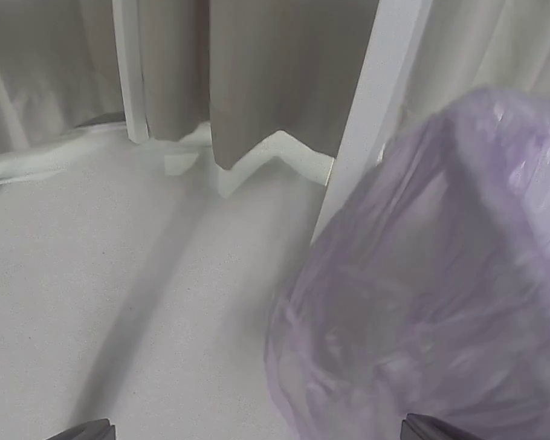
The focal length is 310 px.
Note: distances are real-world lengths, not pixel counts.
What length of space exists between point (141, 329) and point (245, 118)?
29.1 cm

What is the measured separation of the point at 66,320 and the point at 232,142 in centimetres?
29.4

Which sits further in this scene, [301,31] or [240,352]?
[301,31]

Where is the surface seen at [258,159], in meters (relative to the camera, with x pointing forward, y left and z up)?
(0.498, 0.025, 0.096)

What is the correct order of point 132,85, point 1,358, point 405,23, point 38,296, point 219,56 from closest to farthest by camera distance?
point 405,23 < point 1,358 < point 38,296 < point 219,56 < point 132,85

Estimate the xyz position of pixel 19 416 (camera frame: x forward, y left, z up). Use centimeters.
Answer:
(18.4, 22.3, -16.4)

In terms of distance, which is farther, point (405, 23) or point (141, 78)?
point (141, 78)

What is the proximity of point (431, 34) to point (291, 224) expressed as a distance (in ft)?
1.080

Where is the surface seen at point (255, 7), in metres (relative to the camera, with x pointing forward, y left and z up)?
(0.340, 0.019, 0.253)

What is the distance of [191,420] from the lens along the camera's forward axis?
21.4cm

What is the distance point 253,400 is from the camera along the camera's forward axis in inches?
9.28

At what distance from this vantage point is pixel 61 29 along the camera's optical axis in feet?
1.163

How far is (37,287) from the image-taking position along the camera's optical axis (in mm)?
278

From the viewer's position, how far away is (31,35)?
0.329 meters

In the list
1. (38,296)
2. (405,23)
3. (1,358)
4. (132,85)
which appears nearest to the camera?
(405,23)

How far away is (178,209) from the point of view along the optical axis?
39.2cm

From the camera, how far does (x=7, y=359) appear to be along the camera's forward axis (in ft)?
0.712

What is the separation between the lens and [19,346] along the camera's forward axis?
22.9 centimetres

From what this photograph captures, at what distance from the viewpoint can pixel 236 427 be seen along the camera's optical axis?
217 mm

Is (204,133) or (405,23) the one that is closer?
(405,23)

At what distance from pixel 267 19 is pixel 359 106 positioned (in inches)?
9.23

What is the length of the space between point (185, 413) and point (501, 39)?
2.111ft

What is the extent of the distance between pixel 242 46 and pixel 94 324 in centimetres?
34.7
